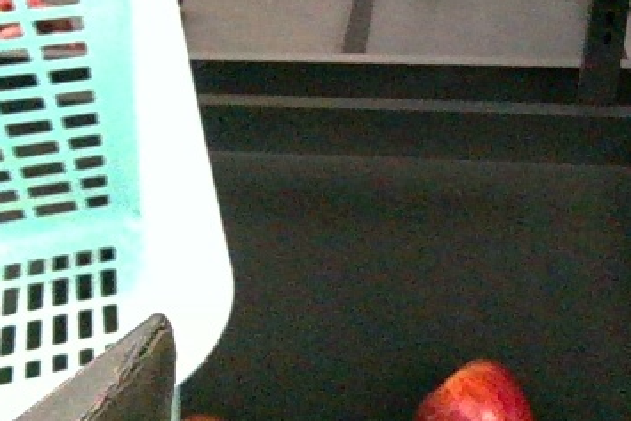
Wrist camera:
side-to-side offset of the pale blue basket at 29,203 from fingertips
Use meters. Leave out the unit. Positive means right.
-0.241
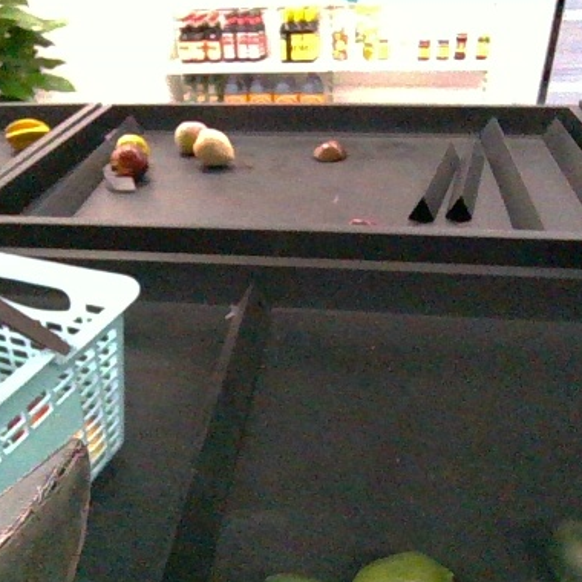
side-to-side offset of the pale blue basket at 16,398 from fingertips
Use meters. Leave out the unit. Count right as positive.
-0.201
